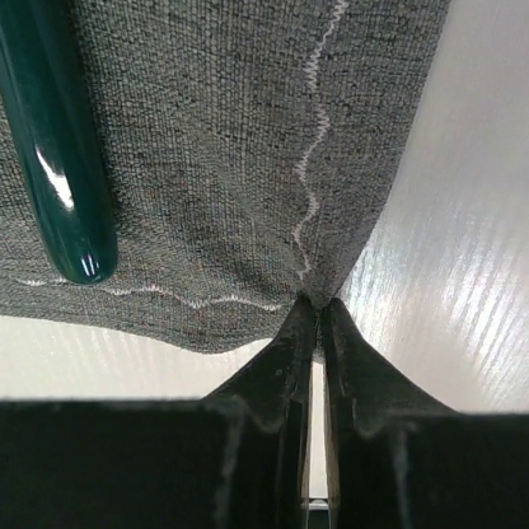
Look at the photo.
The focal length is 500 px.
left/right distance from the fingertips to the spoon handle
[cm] Left by 5.3 centimetres
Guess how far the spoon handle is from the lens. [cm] 9.6 centimetres
